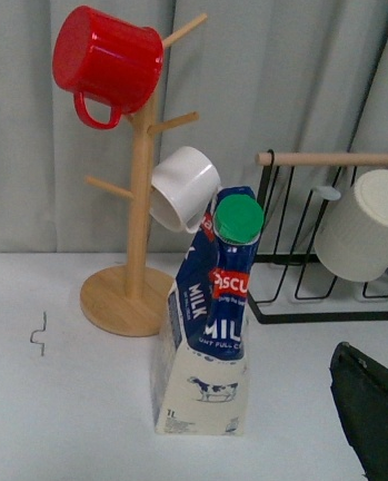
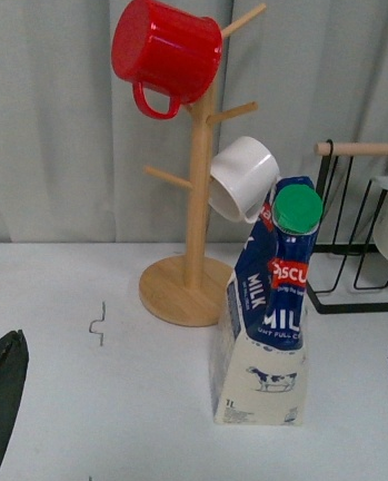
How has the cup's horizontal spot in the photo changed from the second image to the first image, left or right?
Left.
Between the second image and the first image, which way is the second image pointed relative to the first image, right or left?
Left.
